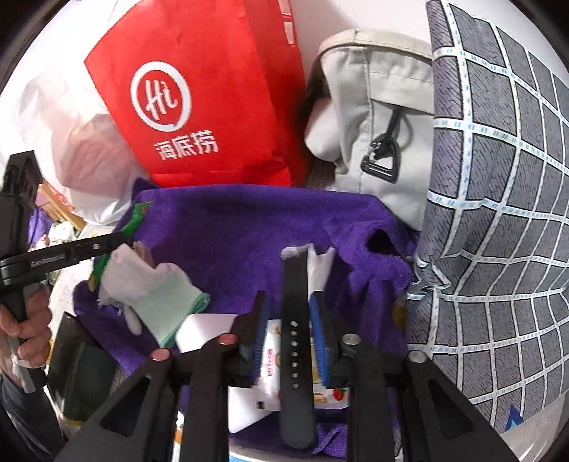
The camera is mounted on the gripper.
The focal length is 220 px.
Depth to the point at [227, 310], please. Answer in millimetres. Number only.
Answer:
181
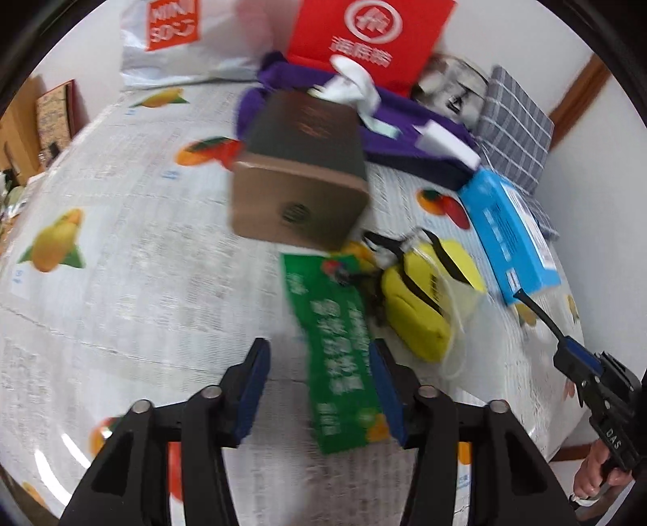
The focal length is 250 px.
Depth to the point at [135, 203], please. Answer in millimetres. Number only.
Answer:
149
